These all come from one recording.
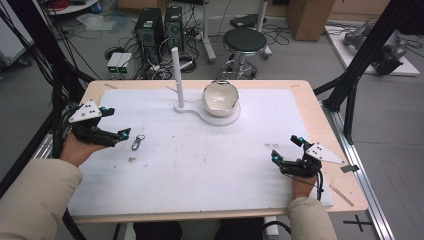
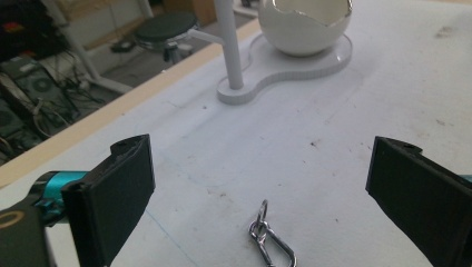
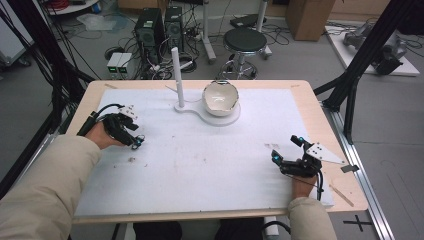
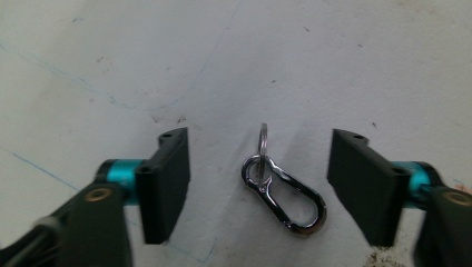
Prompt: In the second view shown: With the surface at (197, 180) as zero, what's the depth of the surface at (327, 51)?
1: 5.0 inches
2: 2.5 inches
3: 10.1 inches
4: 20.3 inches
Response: 1

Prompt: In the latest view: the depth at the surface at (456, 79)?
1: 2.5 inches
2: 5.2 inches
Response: 2

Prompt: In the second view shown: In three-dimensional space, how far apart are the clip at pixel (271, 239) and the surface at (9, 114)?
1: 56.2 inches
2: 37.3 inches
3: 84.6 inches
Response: 1

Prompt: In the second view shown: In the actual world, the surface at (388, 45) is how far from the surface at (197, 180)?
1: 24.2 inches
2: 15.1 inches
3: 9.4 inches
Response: 2

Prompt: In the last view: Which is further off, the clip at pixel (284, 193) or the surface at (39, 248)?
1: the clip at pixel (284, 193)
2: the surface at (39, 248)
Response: 1

